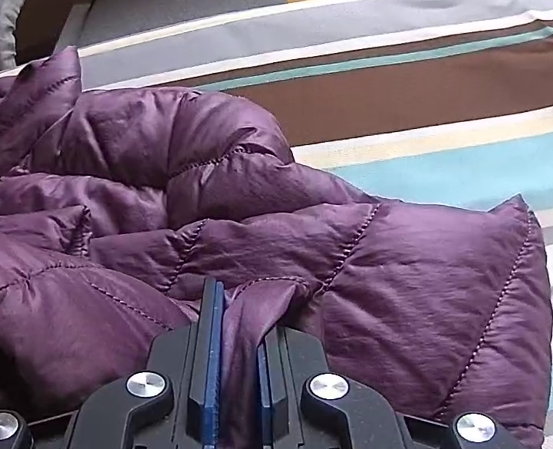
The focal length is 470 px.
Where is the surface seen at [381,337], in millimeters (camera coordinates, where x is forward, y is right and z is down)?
(114, 26, 28)

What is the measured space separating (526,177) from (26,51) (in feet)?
4.70

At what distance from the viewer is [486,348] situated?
4.32 inches

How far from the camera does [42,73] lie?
229mm

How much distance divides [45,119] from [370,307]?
0.599ft

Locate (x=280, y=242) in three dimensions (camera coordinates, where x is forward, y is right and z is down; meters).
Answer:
(0.137, 0.001, 0.005)

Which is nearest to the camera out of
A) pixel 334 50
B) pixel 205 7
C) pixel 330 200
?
pixel 330 200

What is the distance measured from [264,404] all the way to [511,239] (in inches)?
3.49

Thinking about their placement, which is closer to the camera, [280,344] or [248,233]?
[280,344]

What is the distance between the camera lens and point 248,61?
0.26 m

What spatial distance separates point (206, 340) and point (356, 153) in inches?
5.63

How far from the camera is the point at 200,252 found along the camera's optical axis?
147 millimetres

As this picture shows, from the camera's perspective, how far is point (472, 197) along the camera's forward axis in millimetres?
191

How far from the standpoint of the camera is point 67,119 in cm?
21.0

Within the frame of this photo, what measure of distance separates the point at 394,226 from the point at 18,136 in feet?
0.62

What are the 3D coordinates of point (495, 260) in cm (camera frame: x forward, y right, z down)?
(12.3, 6.2, 1.1)

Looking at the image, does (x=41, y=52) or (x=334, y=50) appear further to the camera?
(x=41, y=52)

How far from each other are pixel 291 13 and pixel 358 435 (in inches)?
10.65

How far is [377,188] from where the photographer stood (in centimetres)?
20.4

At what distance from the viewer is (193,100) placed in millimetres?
195

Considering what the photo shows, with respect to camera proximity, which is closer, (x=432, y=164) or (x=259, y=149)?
(x=259, y=149)

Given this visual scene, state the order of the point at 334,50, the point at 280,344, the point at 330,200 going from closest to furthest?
the point at 280,344
the point at 330,200
the point at 334,50

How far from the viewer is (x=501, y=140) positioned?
8.01 inches
